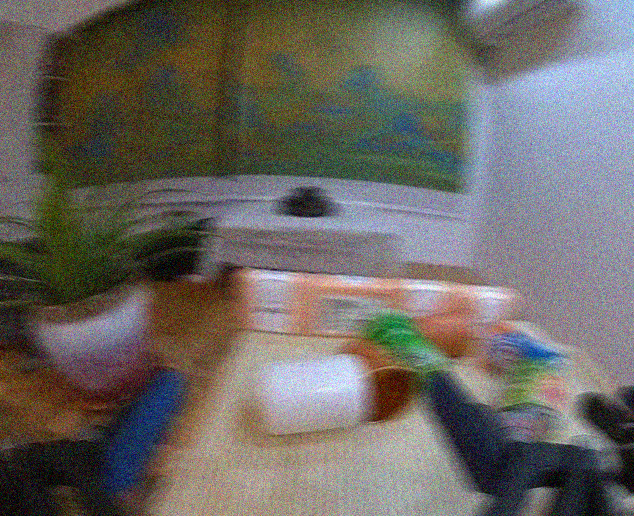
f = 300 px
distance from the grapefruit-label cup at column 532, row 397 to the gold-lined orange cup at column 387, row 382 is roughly 6.4 in
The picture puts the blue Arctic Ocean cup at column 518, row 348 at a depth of 12.9 in.
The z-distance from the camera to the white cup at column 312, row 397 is 9.4 in.
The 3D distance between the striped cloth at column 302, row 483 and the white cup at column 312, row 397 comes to 3.3 in.
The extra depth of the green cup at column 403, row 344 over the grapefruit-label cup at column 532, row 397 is 5.0 in.
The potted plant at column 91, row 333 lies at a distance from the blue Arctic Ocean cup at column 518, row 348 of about 20.2 in.
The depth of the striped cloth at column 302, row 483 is 8.0 in.
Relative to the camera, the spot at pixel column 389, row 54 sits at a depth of 58.2 in.
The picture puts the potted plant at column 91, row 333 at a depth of 8.6 in.
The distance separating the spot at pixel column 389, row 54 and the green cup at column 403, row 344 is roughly 71.3 in.
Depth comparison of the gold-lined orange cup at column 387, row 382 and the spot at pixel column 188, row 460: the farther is the gold-lined orange cup at column 387, row 382.
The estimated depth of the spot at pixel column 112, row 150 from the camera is 64.9 in.
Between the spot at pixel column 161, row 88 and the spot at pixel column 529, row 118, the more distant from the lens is the spot at pixel column 161, row 88.
